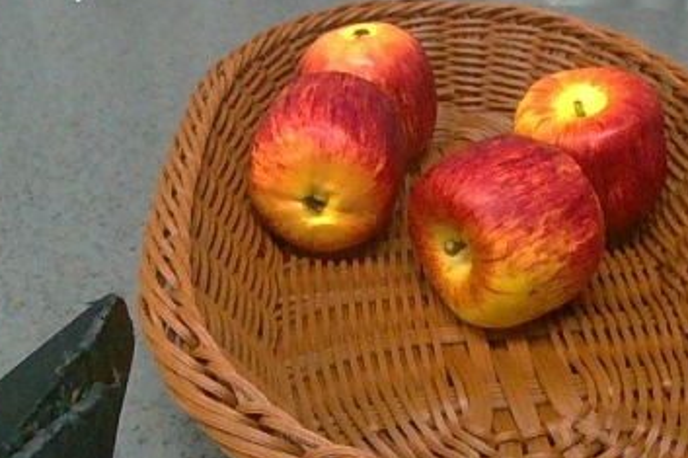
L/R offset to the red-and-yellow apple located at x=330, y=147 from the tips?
2.6 cm left
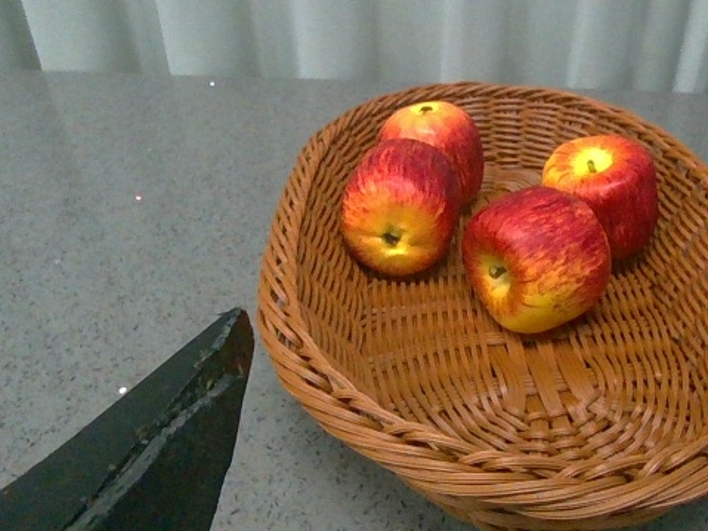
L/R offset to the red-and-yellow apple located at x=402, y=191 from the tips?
2.6 cm left
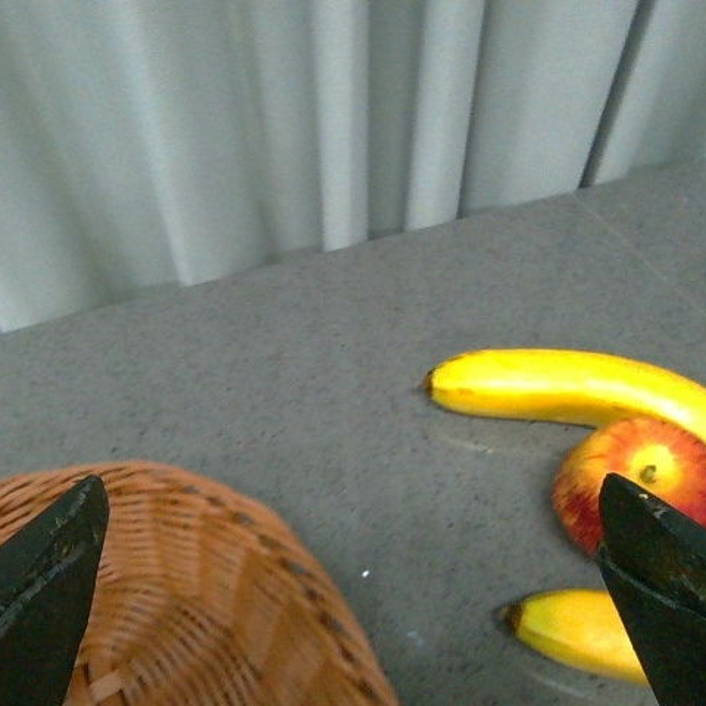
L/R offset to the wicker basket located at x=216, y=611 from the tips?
4.2 cm left
